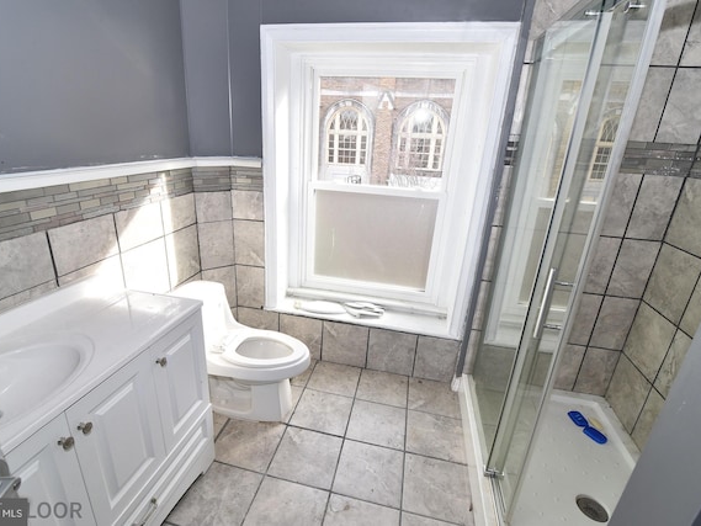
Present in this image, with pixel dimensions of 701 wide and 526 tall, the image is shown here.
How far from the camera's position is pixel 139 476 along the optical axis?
1.16m

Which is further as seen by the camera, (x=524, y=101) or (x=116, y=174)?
(x=524, y=101)

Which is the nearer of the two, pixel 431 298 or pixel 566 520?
pixel 566 520

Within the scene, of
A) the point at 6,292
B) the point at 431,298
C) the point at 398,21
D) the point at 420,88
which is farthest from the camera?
the point at 431,298

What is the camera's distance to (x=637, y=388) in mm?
1842

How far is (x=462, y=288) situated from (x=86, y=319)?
67.6 inches

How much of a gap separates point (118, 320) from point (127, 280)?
0.38 m

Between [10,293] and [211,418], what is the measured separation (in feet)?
2.88

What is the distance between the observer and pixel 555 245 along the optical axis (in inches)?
45.3

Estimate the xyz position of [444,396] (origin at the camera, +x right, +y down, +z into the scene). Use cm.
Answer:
(55, 79, 215)

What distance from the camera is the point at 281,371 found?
5.53ft

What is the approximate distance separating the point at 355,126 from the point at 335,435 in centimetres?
169

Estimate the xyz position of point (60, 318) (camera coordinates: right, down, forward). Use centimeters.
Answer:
(-100, 19, 120)

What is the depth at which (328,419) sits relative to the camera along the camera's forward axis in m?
1.92

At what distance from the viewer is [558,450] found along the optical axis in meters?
1.80

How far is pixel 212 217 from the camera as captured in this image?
2.00 metres

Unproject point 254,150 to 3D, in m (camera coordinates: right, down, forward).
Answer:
(-0.53, -0.61, 1.95)

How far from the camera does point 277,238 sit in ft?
6.95

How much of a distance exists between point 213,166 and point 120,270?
734 mm

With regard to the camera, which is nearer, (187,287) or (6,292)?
(6,292)

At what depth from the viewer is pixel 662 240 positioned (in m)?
1.78

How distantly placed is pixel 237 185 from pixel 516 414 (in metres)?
1.73

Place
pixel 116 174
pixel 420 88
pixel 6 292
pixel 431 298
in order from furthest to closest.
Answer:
pixel 431 298, pixel 420 88, pixel 116 174, pixel 6 292
